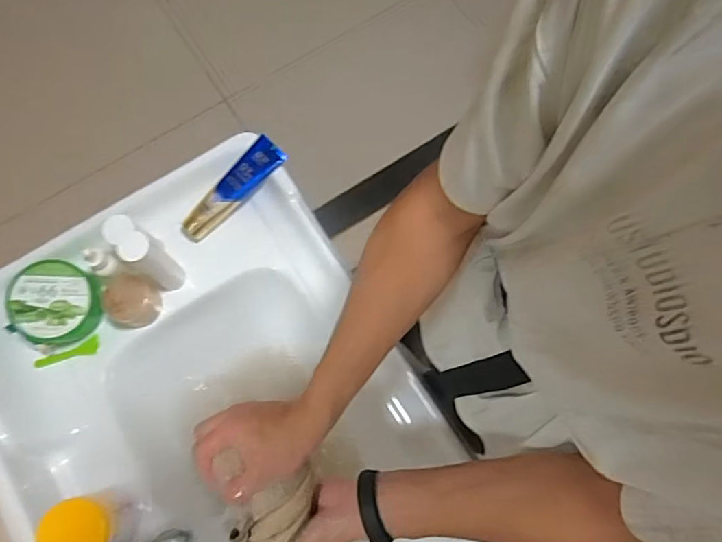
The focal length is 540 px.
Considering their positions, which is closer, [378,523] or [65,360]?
[378,523]

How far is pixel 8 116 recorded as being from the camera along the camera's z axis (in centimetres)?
154.1

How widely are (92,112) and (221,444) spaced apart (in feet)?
4.91

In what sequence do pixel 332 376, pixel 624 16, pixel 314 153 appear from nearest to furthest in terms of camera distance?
pixel 624 16
pixel 332 376
pixel 314 153

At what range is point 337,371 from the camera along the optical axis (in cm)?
48.2

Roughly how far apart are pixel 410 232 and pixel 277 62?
4.776ft

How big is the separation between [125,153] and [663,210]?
1.70 metres

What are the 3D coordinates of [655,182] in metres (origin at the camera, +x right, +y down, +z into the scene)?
(0.143, -0.043, 0.268)

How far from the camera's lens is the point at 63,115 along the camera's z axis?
5.296 feet

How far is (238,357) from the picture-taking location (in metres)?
0.78

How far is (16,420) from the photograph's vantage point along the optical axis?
0.62m

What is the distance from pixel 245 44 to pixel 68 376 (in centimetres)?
138.2

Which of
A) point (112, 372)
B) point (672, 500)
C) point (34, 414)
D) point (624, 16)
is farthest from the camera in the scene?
point (112, 372)

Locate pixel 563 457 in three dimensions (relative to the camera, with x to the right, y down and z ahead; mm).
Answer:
(166, 153, 448)

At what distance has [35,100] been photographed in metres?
1.58

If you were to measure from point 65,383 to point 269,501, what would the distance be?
0.36 m

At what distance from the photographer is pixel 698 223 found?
257 millimetres

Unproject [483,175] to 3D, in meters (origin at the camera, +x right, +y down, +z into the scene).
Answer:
(0.082, -0.064, 0.366)

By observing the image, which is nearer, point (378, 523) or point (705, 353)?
point (705, 353)

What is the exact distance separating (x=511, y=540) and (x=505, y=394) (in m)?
0.12

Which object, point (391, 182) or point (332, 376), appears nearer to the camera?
point (332, 376)

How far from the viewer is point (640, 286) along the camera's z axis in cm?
29.8

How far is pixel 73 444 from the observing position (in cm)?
65.1
